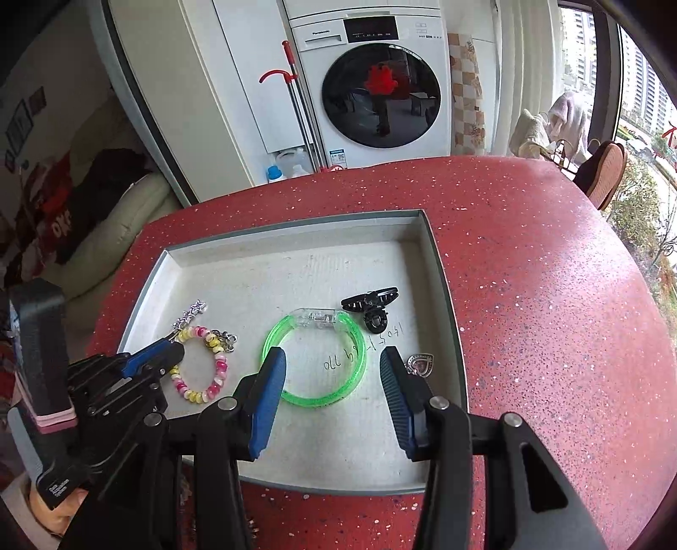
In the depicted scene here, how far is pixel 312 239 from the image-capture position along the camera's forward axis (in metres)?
0.25

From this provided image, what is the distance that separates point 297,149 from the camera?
3.578ft

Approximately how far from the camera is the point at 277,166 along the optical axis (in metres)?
1.12

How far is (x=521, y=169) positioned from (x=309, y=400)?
41.2 centimetres

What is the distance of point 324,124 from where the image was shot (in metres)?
0.95

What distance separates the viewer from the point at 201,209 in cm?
37.5

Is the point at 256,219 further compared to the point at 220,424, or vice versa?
the point at 256,219

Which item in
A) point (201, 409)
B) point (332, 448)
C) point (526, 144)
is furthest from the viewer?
point (526, 144)

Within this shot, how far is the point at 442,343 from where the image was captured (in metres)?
0.16

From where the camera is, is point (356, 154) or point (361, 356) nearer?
point (361, 356)

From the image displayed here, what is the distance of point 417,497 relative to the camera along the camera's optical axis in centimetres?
11.7

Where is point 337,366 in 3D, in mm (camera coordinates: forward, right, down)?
(180, 4, 55)

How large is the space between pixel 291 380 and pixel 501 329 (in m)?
0.17

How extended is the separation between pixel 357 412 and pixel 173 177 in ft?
3.56

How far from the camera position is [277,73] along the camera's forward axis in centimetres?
62.2

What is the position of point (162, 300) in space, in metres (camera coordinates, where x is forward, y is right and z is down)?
(0.258, -0.197, 0.013)

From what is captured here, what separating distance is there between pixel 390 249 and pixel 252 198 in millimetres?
227

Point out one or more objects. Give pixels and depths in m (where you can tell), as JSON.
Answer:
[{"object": "translucent green plastic bangle", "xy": [315, 360]}, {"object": "small silver heart pendant", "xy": [421, 365], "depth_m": 0.164}, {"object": "red speckled table", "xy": [550, 296], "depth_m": 0.172}, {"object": "shallow grey felt-lined tray", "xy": [437, 271], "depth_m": 0.179}]
